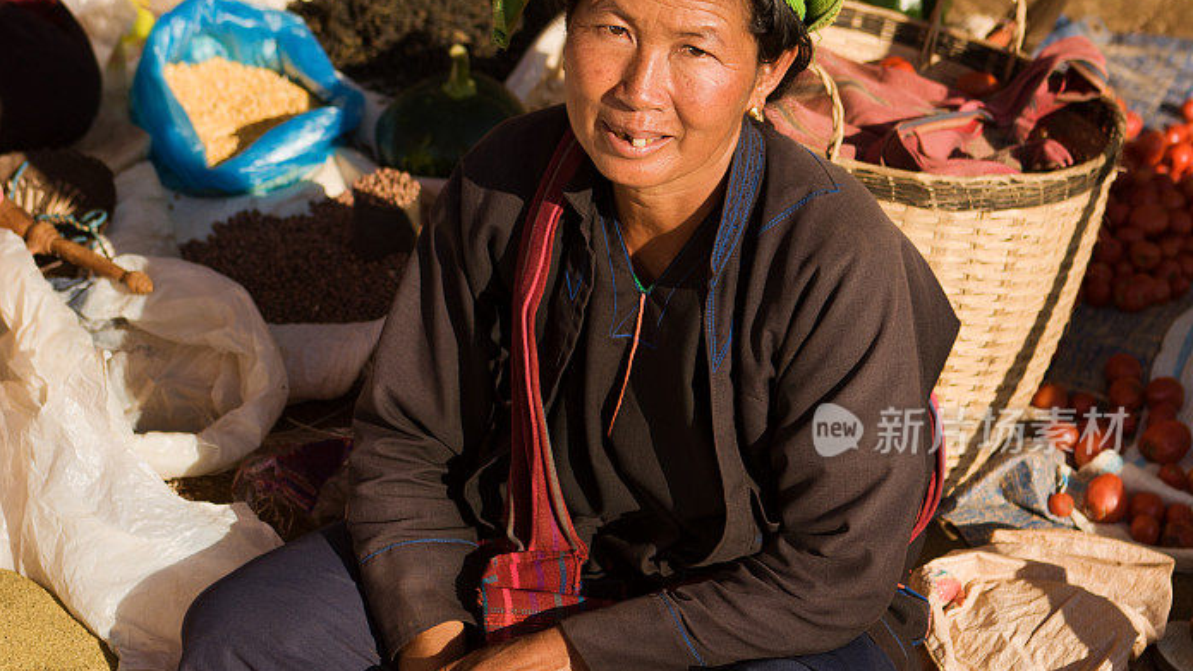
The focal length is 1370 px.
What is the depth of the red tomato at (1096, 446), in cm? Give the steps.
Endpoints: (1074, 459), (1111, 434)
Physical size ≈ 9.8 cm
Size in pixels = √((1111 − 1074)² + (459 − 434)²) = 45 px
Depth = focal length × physical size ÷ size in pixels = 1370 × 9.8 ÷ 45 = 298.4 cm
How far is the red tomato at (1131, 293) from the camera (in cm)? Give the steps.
Endpoints: (1112, 291), (1155, 291)
Physical size ≈ 9.8 cm
Size in pixels = 1155 − 1112 = 43 px
Depth = focal length × physical size ÷ size in pixels = 1370 × 9.8 ÷ 43 = 312.2 cm
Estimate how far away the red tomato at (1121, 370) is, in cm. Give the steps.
Endpoints: (1103, 371), (1144, 371)
Physical size ≈ 9.3 cm
Size in pixels = 1144 − 1103 = 41 px
Depth = focal length × physical size ÷ size in pixels = 1370 × 9.3 ÷ 41 = 310.8 cm
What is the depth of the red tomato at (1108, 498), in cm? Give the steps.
Endpoints: (1106, 472), (1106, 523)
Physical size ≈ 10.5 cm
Size in pixels = 523 − 472 = 51 px
Depth = focal length × physical size ÷ size in pixels = 1370 × 10.5 ÷ 51 = 282.1 cm
